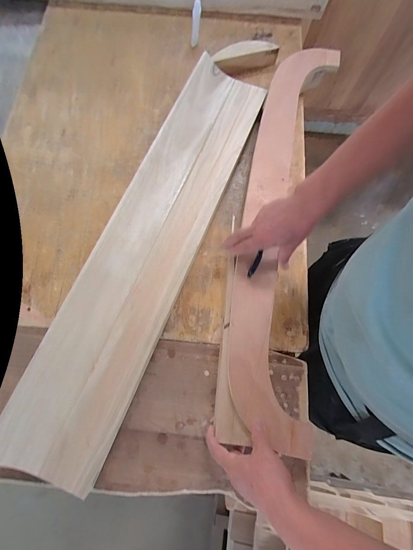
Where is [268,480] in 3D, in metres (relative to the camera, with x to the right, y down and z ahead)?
(0.080, 0.270, 0.337)

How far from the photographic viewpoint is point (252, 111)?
667mm

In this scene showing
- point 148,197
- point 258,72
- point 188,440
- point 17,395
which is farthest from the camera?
point 258,72

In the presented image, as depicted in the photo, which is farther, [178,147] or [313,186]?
[178,147]

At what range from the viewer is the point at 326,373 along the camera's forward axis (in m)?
0.475

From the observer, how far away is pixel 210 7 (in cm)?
84.6

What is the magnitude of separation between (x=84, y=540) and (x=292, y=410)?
109.4 cm

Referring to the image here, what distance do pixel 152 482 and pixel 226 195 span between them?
60.0cm

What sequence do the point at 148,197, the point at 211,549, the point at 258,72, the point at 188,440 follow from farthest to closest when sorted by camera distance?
the point at 211,549
the point at 258,72
the point at 148,197
the point at 188,440

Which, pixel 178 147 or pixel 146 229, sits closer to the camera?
pixel 146 229

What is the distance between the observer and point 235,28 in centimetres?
84.0

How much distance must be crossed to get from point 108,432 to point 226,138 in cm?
66.4

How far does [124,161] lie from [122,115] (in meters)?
0.152

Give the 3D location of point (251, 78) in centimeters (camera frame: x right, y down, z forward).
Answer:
(12.4, -55.1, 77.0)

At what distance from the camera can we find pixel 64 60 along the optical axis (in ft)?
2.437

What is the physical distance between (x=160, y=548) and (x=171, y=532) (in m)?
0.070

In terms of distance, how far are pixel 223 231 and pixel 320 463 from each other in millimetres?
1135

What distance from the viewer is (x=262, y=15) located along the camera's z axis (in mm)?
859

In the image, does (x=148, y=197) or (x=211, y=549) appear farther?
(x=211, y=549)

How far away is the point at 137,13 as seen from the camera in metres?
0.818

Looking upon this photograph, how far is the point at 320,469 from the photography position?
1.106 m

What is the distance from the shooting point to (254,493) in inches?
13.37

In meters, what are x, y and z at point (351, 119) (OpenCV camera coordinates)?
(0.922, -0.991, 1.796)
